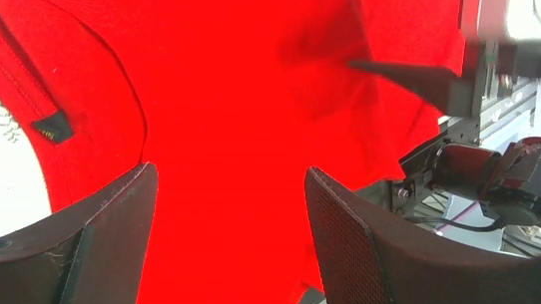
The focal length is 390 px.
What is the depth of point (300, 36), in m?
0.310
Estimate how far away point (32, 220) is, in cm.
22.5
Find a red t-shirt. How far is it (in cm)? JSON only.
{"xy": [219, 35], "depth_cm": 26.8}
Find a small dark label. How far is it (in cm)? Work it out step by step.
Position in the image: (53, 127)
Opposite edges: (43, 134), (69, 122)
Apparent size = √((69 - 43)² + (134 - 122)²) = 29 px
Real size ≈ 1.5 cm
Distance = focal length × real size / apparent size = 390 × 1.5 / 29 = 20.2 cm
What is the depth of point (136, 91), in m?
0.240
